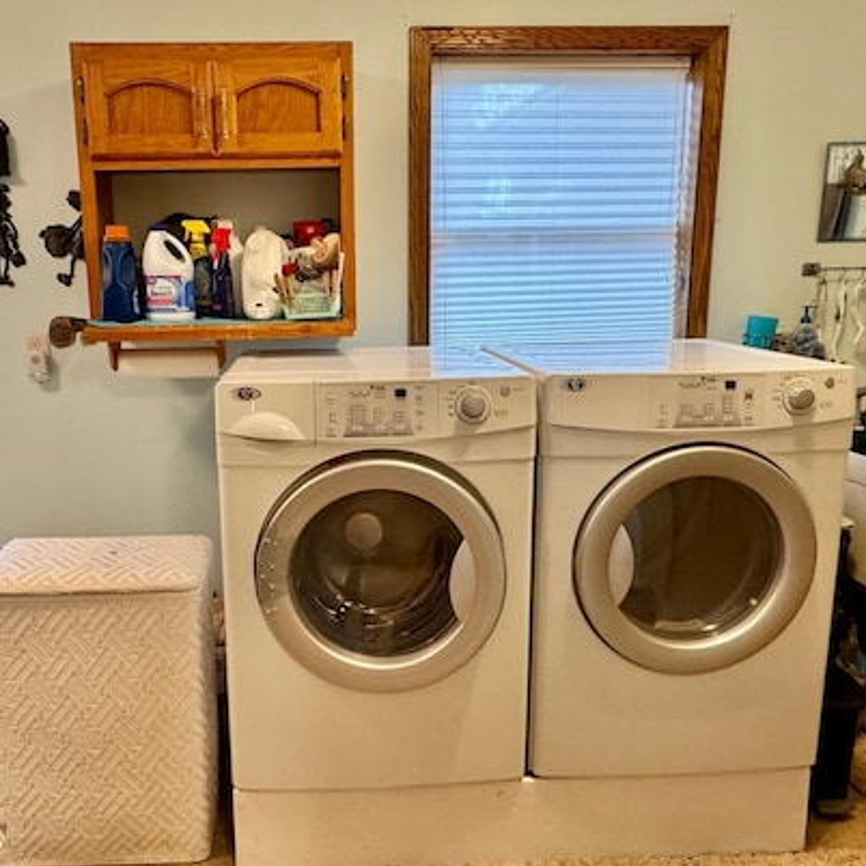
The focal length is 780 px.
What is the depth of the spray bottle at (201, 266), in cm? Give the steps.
Edge pixels: (195, 218), (208, 316)
Real size ≈ 26.2 cm
Apparent size = √((208 − 195)² + (316 − 218)²) = 99 px
Depth = focal length × real size ÷ apparent size = 780 × 26.2 ÷ 99 = 206.4 cm
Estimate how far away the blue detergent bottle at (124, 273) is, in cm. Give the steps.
Edge pixels: (121, 224), (121, 323)
Real size ≈ 25.5 cm
Apparent size = 323 − 224 = 99 px
Depth = focal length × real size ÷ apparent size = 780 × 25.5 ÷ 99 = 200.9 cm
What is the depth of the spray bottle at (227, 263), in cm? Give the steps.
Edge pixels: (227, 220), (227, 318)
Real size ≈ 25.9 cm
Apparent size = 318 − 220 = 98 px
Depth = focal length × real size ÷ apparent size = 780 × 25.9 ÷ 98 = 206.1 cm
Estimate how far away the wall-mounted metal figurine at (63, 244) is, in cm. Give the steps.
Edge pixels: (66, 194), (71, 285)
Real size ≈ 26.4 cm
Apparent size = √((71 − 66)² + (285 − 194)²) = 91 px
Depth = focal length × real size ÷ apparent size = 780 × 26.4 ÷ 91 = 226.3 cm
